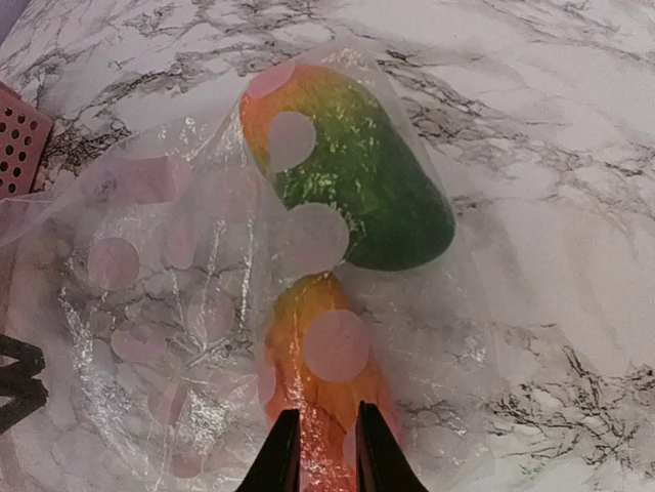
Which is further off, the spot at (224, 177) or the spot at (465, 329)?
spot at (224, 177)
I need to know which of the spot at (325, 290) and the spot at (92, 425) is farther from the camera.
spot at (92, 425)
Depth to the spot at (48, 365), please. I need it in cm.
20.8
What's the range from the camera to the spot at (291, 158) (cm)?
12.9
What's the camera's distance to the spot at (399, 86) (cm)?
19.0
How far do you reckon the spot at (291, 158) is from the spot at (325, 290) (cm)?
5.1
